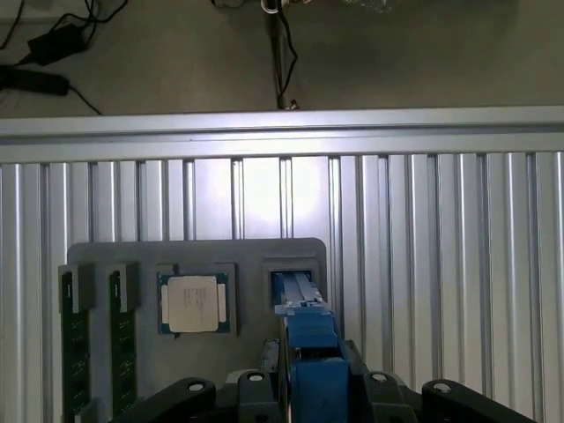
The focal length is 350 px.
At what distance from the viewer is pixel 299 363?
113 millimetres

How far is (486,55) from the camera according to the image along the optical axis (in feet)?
3.617

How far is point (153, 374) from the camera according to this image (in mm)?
270

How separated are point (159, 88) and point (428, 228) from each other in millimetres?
1081

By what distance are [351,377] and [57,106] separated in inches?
52.51

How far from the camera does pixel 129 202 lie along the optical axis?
0.280 metres

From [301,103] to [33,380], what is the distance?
99.3 centimetres

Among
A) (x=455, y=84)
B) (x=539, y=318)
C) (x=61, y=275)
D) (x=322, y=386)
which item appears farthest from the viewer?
(x=455, y=84)

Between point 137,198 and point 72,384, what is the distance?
14.5cm

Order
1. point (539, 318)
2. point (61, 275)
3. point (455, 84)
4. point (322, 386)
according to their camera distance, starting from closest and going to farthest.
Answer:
point (322, 386)
point (61, 275)
point (539, 318)
point (455, 84)

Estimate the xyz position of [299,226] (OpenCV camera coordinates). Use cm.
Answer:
(1.4, 0.8, 27.8)

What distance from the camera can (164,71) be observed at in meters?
1.129

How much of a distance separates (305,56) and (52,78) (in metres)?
0.828

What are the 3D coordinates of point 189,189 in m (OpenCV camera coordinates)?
(-0.075, -0.022, 0.281)

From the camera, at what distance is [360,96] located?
109.7 centimetres

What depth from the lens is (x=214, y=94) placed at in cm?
112.4

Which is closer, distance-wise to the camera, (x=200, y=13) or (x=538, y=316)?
(x=538, y=316)

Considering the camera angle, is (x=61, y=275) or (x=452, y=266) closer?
(x=61, y=275)

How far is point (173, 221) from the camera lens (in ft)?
0.914

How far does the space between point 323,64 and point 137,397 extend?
107.2cm

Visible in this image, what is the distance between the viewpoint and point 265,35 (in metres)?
1.127

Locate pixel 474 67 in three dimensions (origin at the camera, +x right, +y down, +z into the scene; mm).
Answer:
(620, -476, 1101)

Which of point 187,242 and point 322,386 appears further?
point 187,242
